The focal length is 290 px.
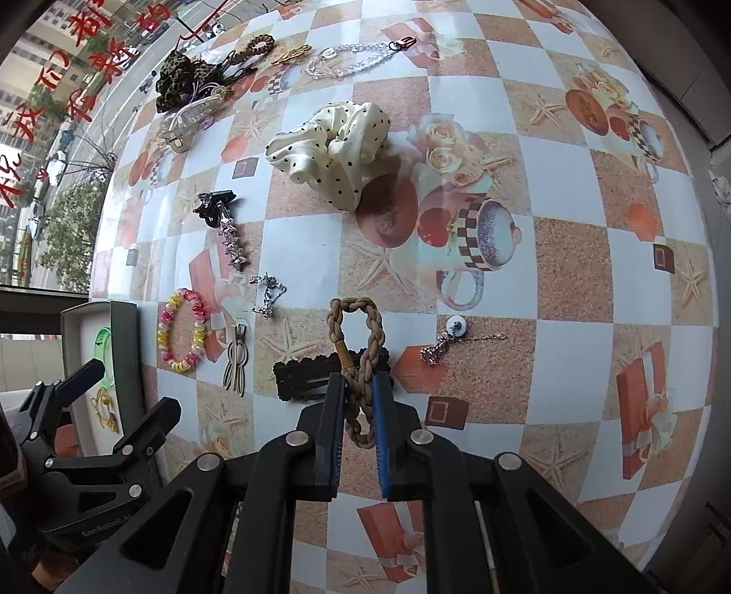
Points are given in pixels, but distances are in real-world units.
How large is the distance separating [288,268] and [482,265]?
0.132 metres

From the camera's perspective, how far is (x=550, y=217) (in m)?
0.159

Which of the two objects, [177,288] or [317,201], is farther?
[177,288]

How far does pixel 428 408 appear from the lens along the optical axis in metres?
0.168

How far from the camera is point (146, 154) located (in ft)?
0.900

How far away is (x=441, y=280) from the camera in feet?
0.572

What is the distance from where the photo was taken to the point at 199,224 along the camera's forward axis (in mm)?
231

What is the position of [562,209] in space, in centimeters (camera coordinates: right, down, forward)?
(13.4, -6.1, 15.7)

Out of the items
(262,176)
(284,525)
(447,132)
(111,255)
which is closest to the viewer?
(284,525)

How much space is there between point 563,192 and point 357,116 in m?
0.146

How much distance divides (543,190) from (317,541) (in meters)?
0.318

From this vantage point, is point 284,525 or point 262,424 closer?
point 284,525

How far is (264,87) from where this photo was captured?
0.233 meters

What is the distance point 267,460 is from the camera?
0.202 feet

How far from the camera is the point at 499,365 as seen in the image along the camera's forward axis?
16.0 centimetres

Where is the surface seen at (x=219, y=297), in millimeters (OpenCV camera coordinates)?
(-119, 0, 215)

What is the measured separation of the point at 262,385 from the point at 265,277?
8.0 cm

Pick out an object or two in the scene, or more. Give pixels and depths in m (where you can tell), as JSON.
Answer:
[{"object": "pendant", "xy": [446, 340], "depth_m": 0.170}, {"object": "black snap clip", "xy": [312, 373], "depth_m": 0.183}, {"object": "brown braided hair tie", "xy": [357, 328]}, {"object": "cream dotted scrunchie", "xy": [336, 144], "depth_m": 0.151}]
